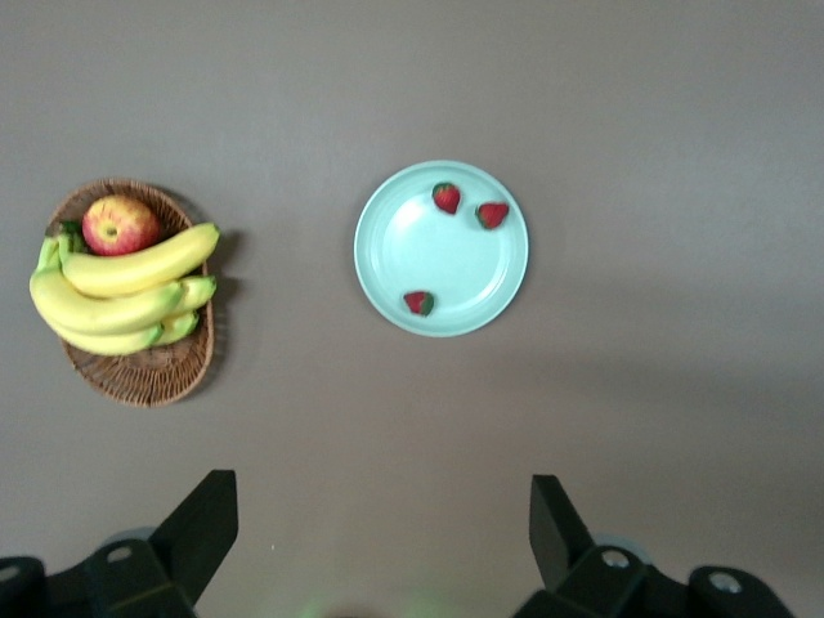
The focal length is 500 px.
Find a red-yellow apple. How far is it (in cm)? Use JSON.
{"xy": [121, 225], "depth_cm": 54.4}
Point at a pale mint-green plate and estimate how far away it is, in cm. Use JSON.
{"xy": [413, 245], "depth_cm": 59.1}
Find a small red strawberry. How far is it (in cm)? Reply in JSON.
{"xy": [421, 301], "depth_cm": 58.4}
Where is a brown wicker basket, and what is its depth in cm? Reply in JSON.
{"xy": [156, 376], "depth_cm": 64.2}
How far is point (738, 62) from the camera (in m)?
0.54
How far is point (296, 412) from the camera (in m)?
0.65
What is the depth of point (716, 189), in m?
0.56
